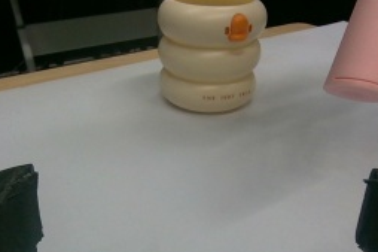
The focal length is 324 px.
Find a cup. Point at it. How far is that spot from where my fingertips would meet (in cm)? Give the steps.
Where the fingertips would meet: at (197, 186), depth ≈ 11.2 cm
Cup: at (210, 51), depth ≈ 28.6 cm
Ahead = object depth − fingertip depth = 28.6 − 11.2 = 17.4 cm
Right of the fingertips ≈ 2.8 cm
Down from the fingertips ≈ -10.9 cm
Straight-line distance = √(ahead² + right² + down²) = √(17.4² + 2.8² + (-10.9)²) = 20.7 cm
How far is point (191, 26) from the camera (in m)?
0.275
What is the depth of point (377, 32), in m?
0.164
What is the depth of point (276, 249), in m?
0.191
